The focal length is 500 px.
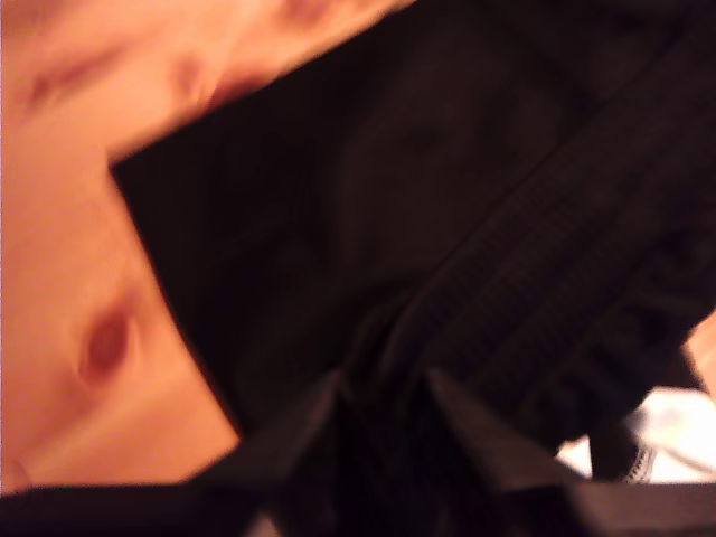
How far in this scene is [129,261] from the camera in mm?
212

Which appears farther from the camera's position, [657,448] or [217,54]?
[217,54]

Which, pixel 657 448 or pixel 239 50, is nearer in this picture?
pixel 657 448

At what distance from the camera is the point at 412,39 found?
243mm

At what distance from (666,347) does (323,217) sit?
14.1 centimetres

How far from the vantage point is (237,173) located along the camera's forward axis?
0.732 feet

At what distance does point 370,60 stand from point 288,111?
46mm

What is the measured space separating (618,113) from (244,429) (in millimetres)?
207

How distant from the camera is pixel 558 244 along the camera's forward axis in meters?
0.202

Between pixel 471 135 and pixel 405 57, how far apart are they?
51 millimetres

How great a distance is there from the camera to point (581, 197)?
209 mm

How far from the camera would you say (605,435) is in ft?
0.584

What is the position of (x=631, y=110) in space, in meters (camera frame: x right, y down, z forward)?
(0.116, -0.075, 0.226)

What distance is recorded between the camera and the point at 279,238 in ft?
0.699

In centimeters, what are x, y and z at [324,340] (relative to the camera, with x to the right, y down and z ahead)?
(-1.8, 2.5, 20.1)

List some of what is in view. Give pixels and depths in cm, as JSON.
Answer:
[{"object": "shorts", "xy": [446, 224], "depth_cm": 21.3}]

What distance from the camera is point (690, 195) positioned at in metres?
0.213
